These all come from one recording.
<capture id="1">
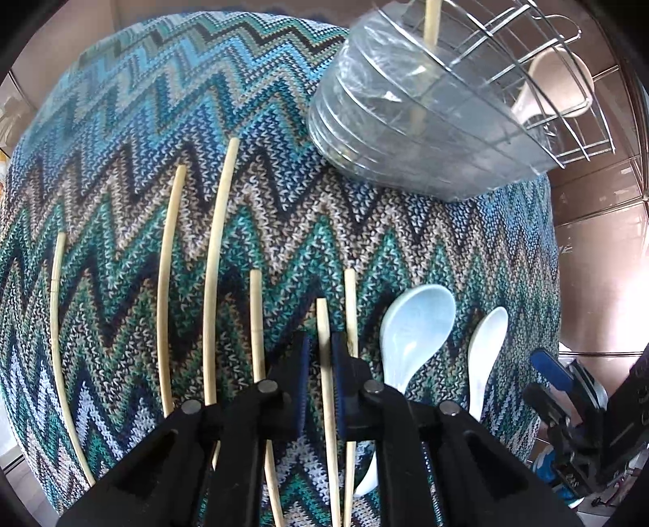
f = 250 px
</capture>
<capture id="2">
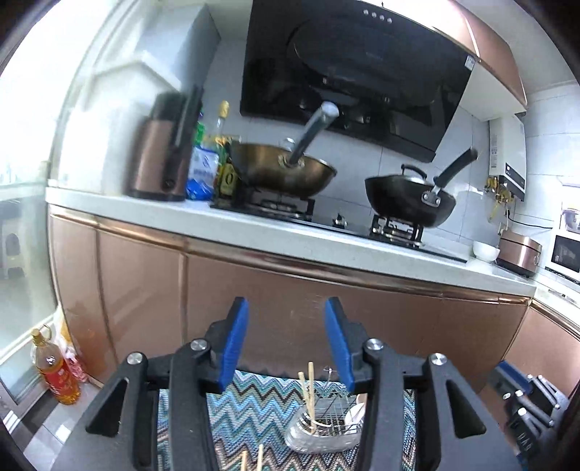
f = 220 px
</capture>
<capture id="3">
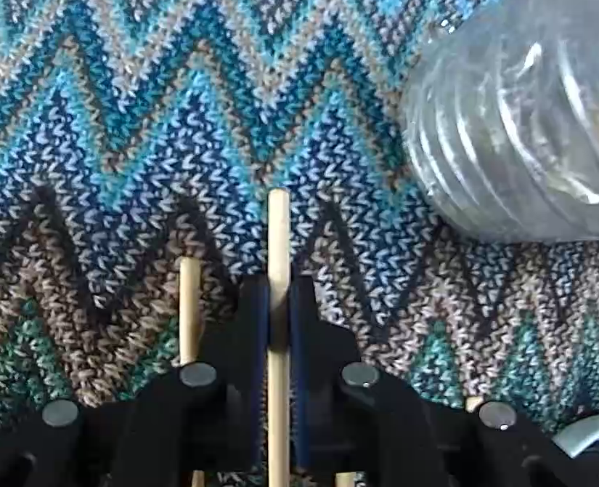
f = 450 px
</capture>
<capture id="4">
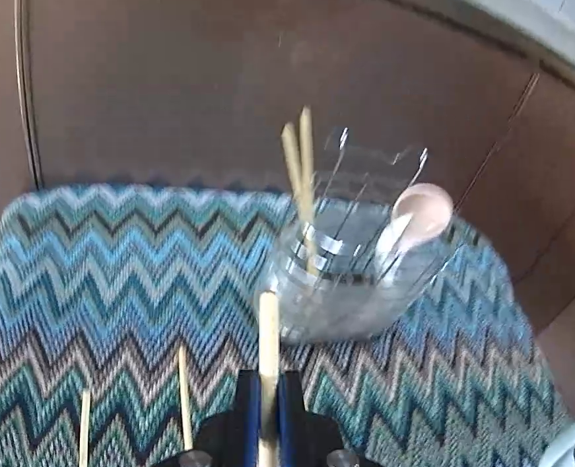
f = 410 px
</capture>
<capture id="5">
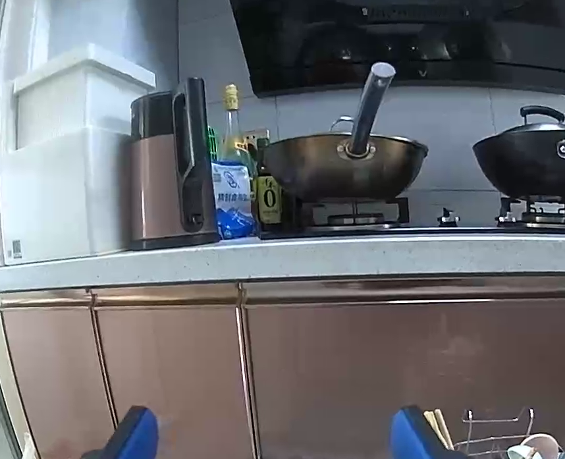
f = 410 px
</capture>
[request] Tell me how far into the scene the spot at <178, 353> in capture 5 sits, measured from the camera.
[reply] 57.4 cm.
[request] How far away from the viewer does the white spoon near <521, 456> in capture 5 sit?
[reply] 29.6 cm.
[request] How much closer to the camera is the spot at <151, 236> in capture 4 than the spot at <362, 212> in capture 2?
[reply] 55.6 cm.
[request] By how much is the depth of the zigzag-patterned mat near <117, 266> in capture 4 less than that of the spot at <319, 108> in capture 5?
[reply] 72.7 cm.
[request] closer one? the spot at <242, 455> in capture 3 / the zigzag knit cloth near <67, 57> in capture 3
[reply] The spot at <242, 455> in capture 3.
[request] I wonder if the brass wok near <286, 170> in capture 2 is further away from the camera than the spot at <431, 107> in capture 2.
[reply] No.
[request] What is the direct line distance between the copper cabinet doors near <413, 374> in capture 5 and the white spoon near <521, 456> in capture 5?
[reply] 21.5 cm.
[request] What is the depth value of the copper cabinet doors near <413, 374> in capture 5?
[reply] 50.2 cm.
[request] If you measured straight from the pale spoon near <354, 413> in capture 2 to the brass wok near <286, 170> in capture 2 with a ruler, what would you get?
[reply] 52.9 cm.
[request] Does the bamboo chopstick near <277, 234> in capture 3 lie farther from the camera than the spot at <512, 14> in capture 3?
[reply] Yes.
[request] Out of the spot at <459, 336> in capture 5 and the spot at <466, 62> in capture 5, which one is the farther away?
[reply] The spot at <466, 62> in capture 5.
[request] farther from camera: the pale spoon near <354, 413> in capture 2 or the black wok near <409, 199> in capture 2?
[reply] The black wok.
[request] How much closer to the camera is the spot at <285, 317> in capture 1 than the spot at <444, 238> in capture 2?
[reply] 85.1 cm.
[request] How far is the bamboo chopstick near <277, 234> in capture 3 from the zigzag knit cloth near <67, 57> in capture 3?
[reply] 9.1 cm.
